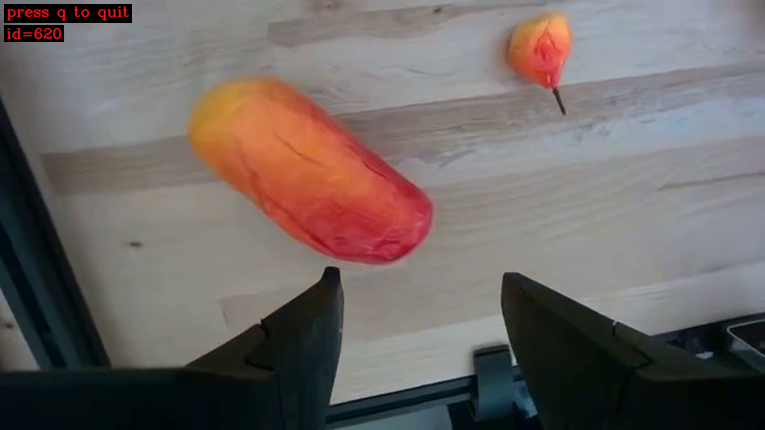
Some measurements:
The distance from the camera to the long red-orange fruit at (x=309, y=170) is 15.1 centimetres.
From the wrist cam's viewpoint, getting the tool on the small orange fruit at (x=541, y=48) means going up.
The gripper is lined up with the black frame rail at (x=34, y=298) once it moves 17.8 centimetres to the left and 4.3 centimetres down.
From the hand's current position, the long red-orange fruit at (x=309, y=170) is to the left.
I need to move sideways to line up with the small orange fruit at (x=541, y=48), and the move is 6.3 centimetres to the right.
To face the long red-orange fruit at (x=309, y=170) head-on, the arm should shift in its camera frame up.
